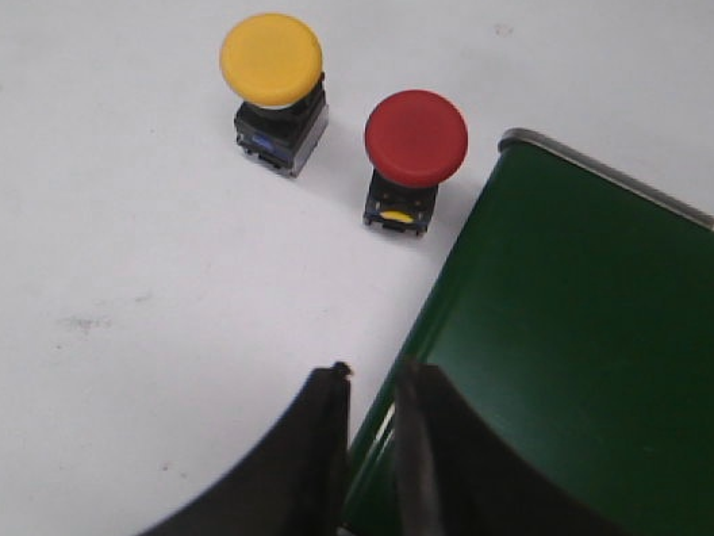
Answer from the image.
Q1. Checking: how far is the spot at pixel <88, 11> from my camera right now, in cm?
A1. 33.9 centimetres

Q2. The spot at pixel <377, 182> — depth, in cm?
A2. 27.8 centimetres

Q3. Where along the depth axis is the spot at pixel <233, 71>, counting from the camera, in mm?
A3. 248 millimetres

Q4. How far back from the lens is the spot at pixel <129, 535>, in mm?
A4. 277 millimetres

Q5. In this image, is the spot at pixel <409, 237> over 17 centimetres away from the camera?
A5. yes

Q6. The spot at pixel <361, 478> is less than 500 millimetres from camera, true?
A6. yes

